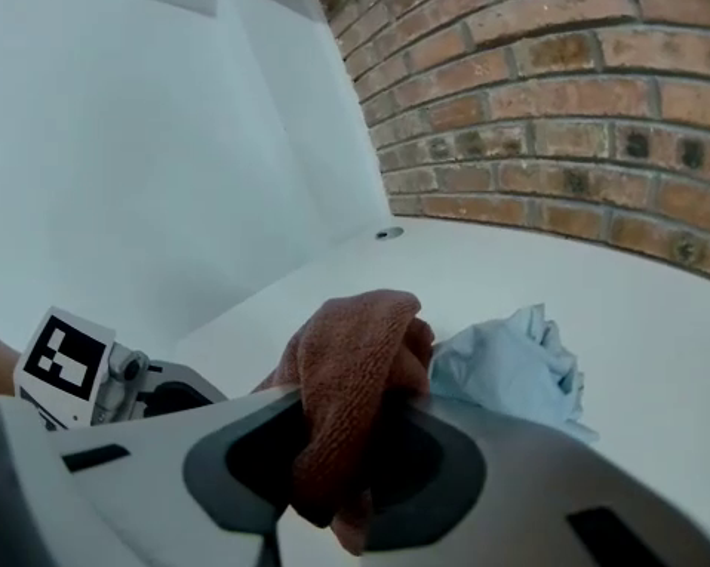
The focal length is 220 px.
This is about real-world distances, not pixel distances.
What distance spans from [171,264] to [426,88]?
25.22 inches

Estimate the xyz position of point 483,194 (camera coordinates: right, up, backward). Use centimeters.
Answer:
(24.3, 16.4, -37.8)

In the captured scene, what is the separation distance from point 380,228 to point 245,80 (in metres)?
0.473

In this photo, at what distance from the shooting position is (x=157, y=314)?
426 mm

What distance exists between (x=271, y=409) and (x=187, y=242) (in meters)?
0.495

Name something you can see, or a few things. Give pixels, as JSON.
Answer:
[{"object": "cloth", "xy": [349, 381]}, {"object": "pale blue canopy", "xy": [513, 364]}]

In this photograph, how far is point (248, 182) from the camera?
16.82 inches

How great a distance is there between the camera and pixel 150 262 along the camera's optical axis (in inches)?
15.49

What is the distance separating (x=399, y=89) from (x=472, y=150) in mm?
198

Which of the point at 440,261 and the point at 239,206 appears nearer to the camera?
the point at 440,261

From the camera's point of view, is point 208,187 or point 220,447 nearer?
point 220,447

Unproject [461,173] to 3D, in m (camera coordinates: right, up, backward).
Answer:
(0.207, 0.208, -0.389)

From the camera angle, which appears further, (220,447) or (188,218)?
(188,218)

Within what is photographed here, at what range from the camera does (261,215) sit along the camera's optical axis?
46.0 cm

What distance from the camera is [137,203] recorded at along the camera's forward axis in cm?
35.3

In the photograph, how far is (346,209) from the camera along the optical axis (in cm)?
55.2

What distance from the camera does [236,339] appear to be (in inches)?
13.34

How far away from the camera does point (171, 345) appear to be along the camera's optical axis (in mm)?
453
